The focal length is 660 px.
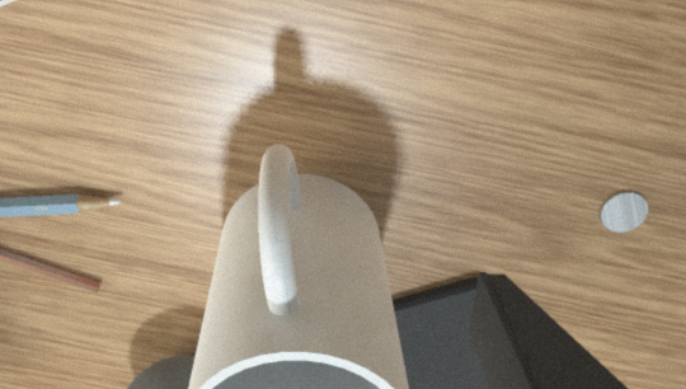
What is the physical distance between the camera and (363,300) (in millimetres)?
226

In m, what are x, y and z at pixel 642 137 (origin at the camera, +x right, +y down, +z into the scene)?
(0.124, -0.024, 0.291)

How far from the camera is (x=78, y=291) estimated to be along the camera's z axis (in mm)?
316

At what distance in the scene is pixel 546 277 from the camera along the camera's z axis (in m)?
0.324

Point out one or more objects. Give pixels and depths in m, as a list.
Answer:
- pencil (15, 206): 0.282 m
- mug (299, 327): 0.201 m
- coin (623, 211): 0.306 m

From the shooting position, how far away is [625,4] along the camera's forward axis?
264 millimetres

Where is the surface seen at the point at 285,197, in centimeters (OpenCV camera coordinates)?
(-1.8, 0.1, 20.6)

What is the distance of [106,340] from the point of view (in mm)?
331

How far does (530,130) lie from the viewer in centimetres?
28.7

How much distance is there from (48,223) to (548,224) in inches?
9.00

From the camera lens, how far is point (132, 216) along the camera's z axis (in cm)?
29.7

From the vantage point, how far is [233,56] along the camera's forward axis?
0.264 meters
